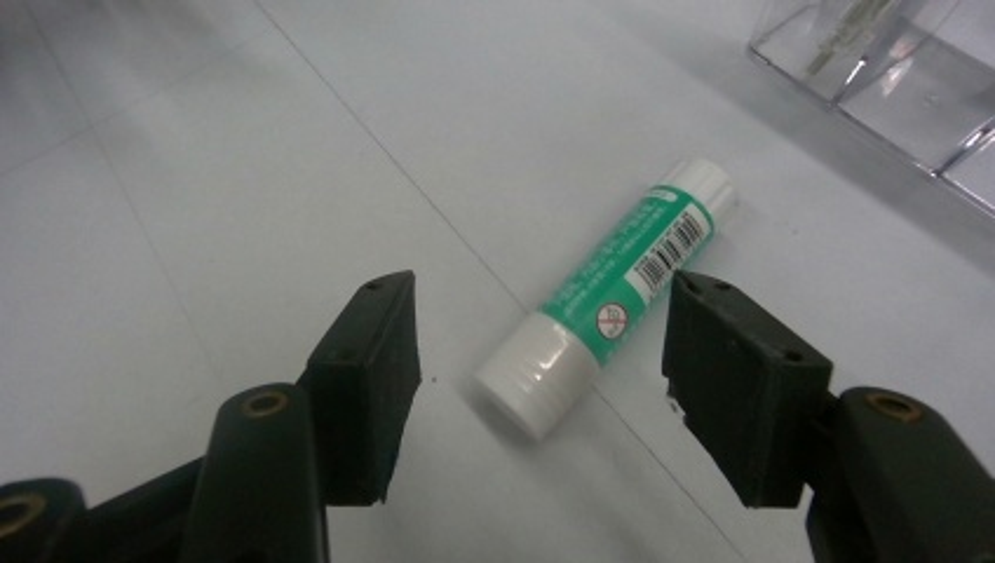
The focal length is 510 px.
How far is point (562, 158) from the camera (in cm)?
19.1
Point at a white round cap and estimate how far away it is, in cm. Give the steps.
Position in the image: (540, 369)
Edge pixels: (505, 410), (571, 337)
Apparent size = √((571 − 505)² + (410 − 337)²) = 98 px
Actual size ≈ 2.6 cm
Depth = focal length × actual size / apparent size = 510 × 2.6 / 98 = 13.5 cm
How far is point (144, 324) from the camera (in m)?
0.175
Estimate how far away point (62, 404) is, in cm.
16.6
